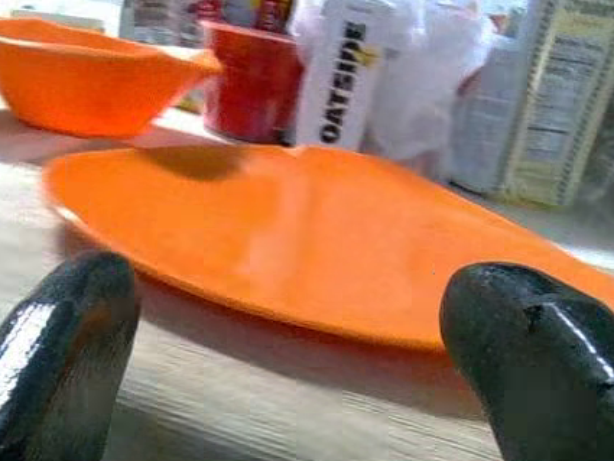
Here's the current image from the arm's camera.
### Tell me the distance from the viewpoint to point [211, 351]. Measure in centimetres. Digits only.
15.5

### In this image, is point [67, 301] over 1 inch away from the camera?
Yep.

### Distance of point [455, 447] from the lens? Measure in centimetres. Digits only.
14.0

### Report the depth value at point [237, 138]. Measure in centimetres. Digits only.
47.1

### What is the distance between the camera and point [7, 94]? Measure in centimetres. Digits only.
34.7

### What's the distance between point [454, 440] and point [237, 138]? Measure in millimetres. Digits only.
363

